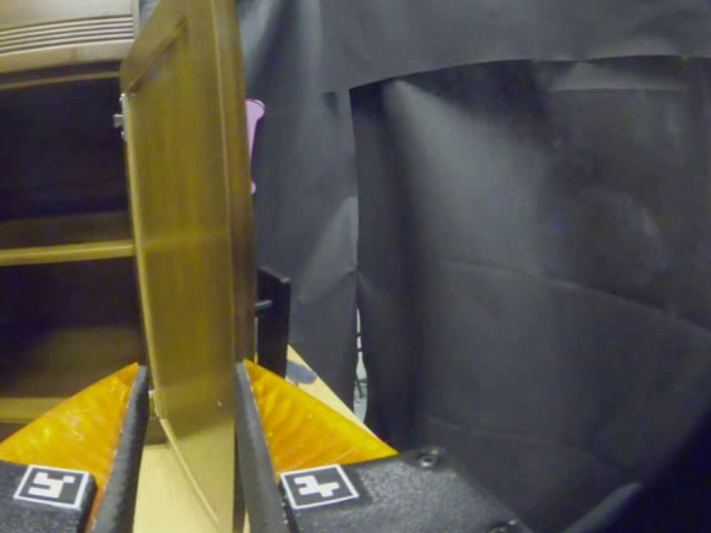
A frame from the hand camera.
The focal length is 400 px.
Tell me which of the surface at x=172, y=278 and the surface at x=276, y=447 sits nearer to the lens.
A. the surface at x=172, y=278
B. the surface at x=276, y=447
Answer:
B
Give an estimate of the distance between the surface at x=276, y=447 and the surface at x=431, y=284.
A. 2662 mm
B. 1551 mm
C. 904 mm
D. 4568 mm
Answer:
C
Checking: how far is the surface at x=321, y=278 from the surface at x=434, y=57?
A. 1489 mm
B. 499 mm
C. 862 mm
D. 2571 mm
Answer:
C
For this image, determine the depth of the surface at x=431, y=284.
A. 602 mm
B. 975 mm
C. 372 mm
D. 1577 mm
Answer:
B
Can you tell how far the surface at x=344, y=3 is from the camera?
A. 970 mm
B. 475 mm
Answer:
A
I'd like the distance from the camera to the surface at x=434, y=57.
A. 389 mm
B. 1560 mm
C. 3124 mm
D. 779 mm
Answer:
D
